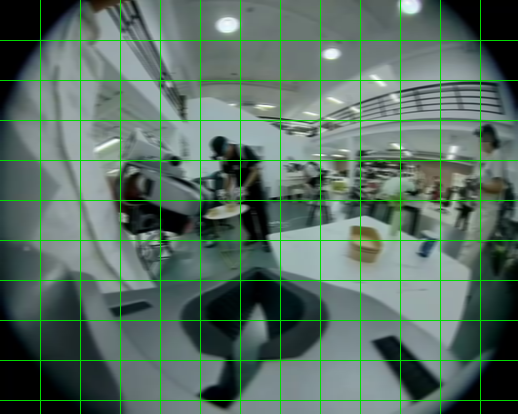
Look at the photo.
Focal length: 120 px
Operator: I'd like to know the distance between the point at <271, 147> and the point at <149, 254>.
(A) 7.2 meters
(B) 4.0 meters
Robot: (B) 4.0 meters
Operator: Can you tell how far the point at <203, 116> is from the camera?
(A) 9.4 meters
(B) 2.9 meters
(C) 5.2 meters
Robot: (B) 2.9 meters
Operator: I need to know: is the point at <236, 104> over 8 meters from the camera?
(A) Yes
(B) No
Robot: (B) No
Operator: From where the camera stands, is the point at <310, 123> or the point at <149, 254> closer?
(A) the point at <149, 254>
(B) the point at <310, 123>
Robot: (A) the point at <149, 254>
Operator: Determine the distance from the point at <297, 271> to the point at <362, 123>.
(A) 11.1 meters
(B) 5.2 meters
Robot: (B) 5.2 meters
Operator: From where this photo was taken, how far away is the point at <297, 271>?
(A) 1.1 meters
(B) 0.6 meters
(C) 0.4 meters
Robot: (C) 0.4 meters
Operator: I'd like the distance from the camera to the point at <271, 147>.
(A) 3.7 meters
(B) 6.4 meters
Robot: (A) 3.7 meters
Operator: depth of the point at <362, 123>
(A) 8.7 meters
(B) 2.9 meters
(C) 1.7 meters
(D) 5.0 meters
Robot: (B) 2.9 meters
